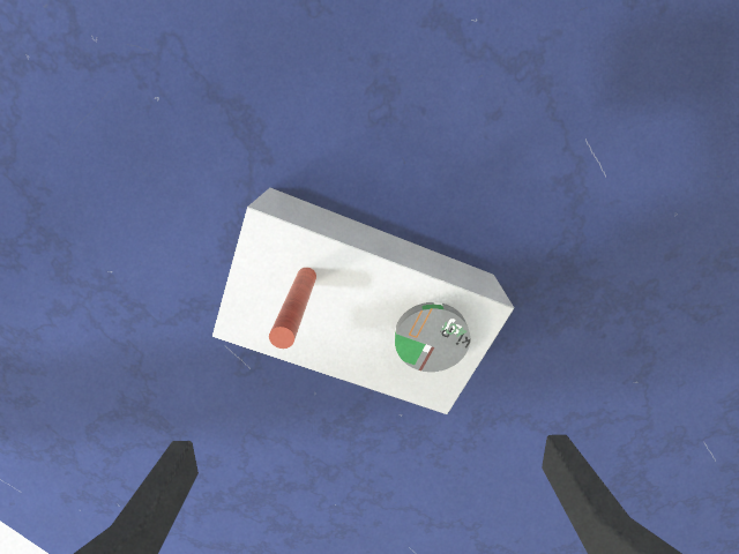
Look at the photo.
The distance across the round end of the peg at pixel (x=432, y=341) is 3.6 cm.
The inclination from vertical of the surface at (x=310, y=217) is 0 degrees.
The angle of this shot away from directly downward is 25 degrees.
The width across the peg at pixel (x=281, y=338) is 0.9 cm.
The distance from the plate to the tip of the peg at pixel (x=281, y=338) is 5.2 cm.
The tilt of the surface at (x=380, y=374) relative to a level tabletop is 0 degrees.
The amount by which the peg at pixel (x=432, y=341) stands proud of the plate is 0.7 cm.
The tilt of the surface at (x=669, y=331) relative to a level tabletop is 0 degrees.
